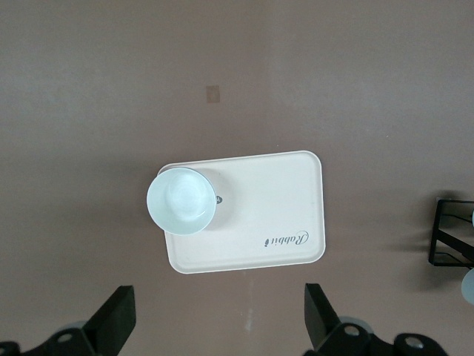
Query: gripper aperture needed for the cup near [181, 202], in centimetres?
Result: 11.9
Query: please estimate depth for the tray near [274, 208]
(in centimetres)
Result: 54.7
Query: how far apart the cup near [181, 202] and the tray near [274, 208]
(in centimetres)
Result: 17.4
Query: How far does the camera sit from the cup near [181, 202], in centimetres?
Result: 53.0
